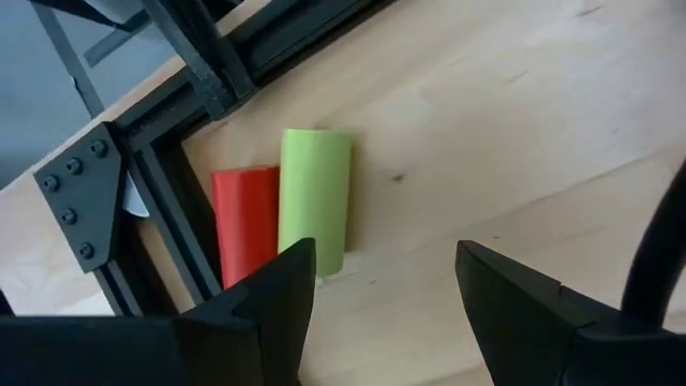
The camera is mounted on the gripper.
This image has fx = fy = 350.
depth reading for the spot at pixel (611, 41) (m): 0.124
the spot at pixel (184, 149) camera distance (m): 0.182
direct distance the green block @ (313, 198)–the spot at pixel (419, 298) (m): 0.069
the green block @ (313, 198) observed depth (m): 0.143
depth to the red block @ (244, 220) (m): 0.151
